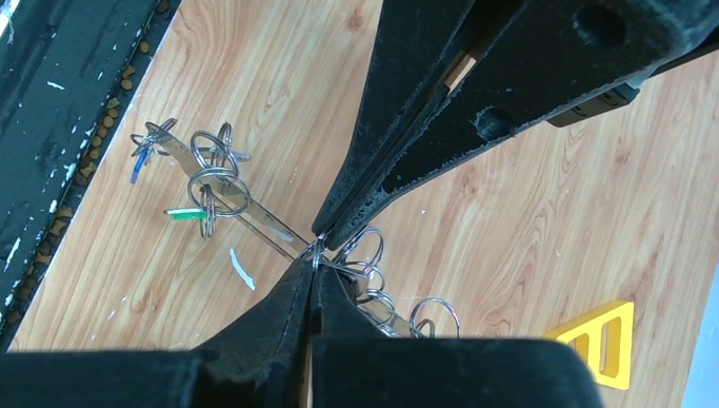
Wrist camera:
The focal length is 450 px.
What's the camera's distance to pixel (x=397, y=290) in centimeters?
37.6
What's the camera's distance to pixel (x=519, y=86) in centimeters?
8.8
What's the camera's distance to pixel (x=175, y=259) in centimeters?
29.0
